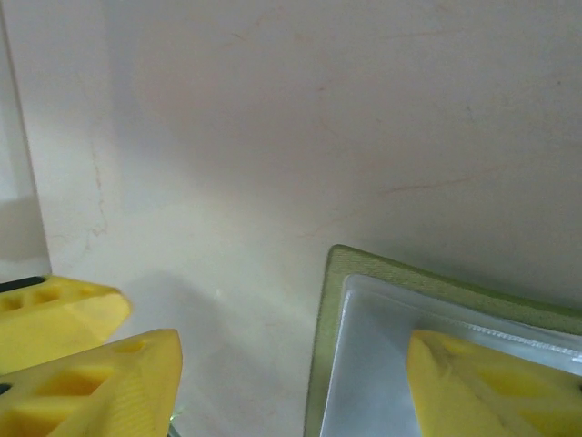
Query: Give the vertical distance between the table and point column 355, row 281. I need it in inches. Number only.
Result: 1.0
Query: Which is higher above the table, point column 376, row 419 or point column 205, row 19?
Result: point column 376, row 419
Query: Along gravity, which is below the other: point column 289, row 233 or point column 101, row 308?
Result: point column 289, row 233
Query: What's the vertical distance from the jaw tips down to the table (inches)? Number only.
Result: 2.0
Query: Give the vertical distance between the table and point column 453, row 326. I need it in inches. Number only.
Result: 0.8
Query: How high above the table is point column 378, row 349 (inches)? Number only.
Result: 0.9
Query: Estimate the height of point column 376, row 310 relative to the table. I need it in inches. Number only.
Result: 0.9
